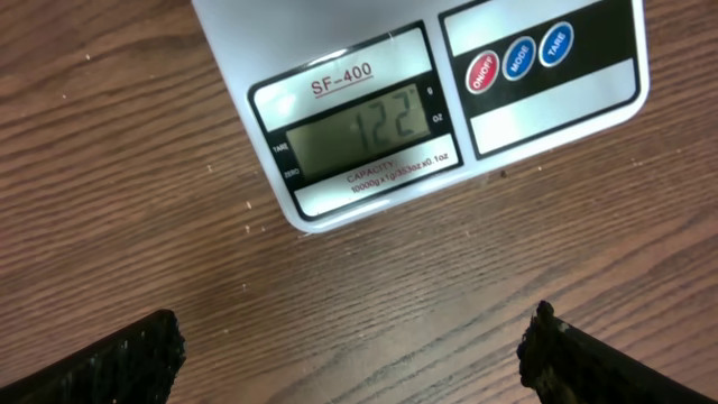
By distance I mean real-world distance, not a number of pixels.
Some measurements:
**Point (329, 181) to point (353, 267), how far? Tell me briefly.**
roughly 46 millimeters

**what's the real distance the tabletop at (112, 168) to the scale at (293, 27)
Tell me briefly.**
Estimated: 100 millimeters.

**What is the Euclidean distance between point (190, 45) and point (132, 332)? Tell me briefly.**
Close to 117 millimeters.

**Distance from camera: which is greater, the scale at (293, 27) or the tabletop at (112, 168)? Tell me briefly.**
Looks like the tabletop.

